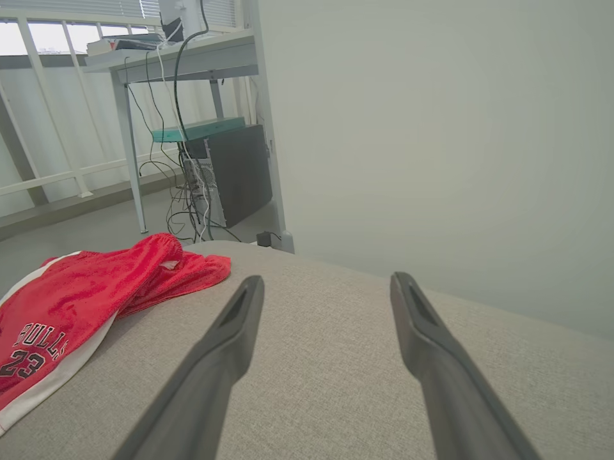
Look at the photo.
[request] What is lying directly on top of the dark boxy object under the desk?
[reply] a flat teal object
[request] Please estimate how far pixel (544, 400) lies from the garment at (67, 319). Tell me briefly.
[reply] I get 470 mm.
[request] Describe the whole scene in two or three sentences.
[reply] A two-fingered gripper points out over a grey, fabric-like surface beside a plain pale wall or panel. A red garment with white trim lies crumpled on the left. Behind it are a desk with cables hanging down, a dark boxy object under the desk, and a white railing.
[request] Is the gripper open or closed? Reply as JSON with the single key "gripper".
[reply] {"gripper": "open"}
[request] Which object has the greater depth, pixel (147, 45) or the garment at (67, 319)? Tell me briefly.
[reply] Pixel (147, 45) is further.
